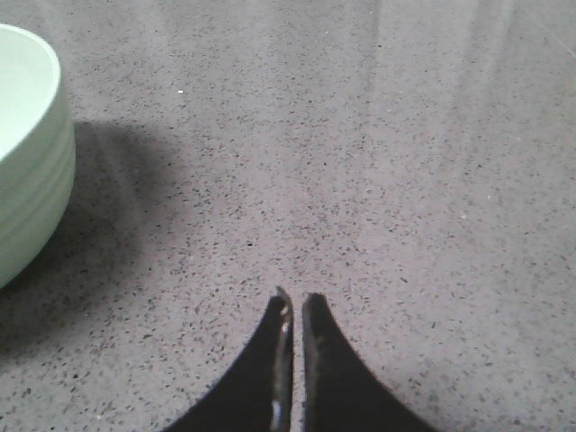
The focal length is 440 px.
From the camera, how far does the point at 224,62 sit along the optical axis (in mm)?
419

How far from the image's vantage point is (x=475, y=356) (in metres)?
0.211

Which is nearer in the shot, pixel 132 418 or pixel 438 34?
pixel 132 418

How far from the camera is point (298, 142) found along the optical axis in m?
0.330

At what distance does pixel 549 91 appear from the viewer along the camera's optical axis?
36.3 centimetres

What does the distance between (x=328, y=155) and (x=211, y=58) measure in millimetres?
183

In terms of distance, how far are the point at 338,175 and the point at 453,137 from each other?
0.095m

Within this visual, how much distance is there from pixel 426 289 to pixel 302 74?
0.238 m

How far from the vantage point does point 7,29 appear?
0.255m

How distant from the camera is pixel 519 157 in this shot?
308 mm

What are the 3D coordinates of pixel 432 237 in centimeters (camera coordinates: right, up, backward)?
(8.4, -1.8, -26.2)

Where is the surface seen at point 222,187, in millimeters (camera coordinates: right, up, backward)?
(-47, 13, -299)

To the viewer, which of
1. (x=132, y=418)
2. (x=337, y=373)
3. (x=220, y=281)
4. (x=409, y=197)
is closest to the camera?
(x=337, y=373)

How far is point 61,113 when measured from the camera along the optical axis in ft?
0.684

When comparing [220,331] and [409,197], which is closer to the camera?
[220,331]

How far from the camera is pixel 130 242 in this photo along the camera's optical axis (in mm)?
269

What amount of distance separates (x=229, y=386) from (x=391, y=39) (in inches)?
16.78

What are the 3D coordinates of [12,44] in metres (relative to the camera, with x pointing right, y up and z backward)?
(-0.162, 0.094, -0.257)

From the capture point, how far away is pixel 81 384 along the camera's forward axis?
0.686 feet

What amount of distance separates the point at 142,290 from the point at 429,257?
16.2cm

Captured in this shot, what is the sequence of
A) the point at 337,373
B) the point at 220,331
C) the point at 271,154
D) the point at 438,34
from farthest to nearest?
the point at 438,34 > the point at 271,154 > the point at 220,331 > the point at 337,373

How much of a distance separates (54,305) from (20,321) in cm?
1.8

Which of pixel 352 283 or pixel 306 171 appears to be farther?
pixel 306 171
